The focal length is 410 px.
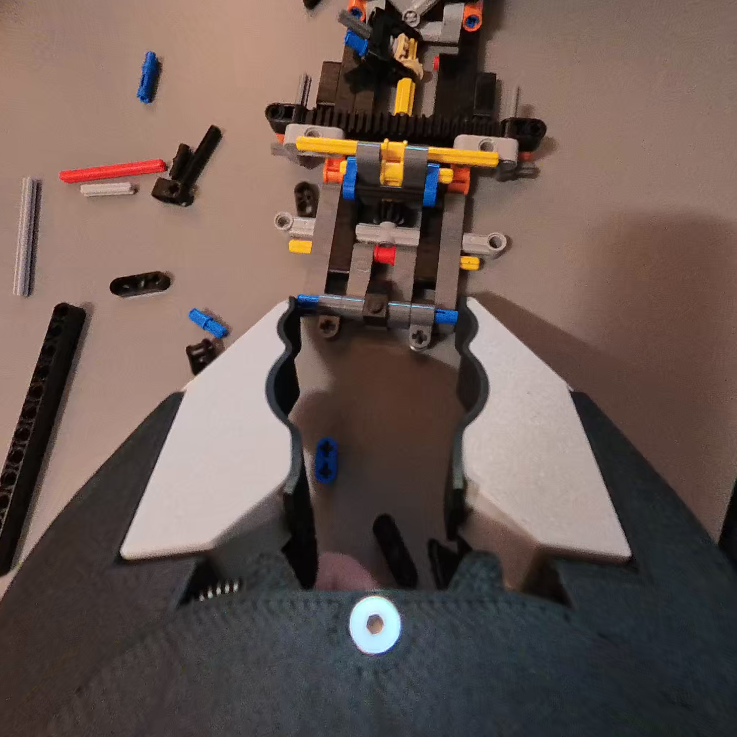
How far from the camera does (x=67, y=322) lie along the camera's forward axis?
0.162 m

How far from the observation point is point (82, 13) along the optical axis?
195 millimetres

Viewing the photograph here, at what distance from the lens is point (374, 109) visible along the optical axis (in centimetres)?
15.6

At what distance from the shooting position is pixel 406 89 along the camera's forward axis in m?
0.155

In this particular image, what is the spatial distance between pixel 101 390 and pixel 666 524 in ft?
0.601

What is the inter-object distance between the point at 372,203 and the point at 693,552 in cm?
13.6

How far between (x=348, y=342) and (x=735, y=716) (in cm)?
12.8

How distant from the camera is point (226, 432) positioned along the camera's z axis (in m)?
0.083

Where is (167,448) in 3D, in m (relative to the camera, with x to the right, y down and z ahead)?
(-0.038, 0.014, 0.080)

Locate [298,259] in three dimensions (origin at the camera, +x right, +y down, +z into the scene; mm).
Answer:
(-28, -45, 163)

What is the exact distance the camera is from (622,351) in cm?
14.3

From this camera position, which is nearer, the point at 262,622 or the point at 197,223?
the point at 262,622

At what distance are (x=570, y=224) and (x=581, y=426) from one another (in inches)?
4.04

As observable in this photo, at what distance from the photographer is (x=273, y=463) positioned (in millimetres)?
76

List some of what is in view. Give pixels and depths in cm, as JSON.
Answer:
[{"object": "table", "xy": [627, 122], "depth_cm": 15.4}, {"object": "Technic chassis", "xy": [391, 195], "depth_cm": 14.2}]

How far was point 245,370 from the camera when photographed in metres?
0.099
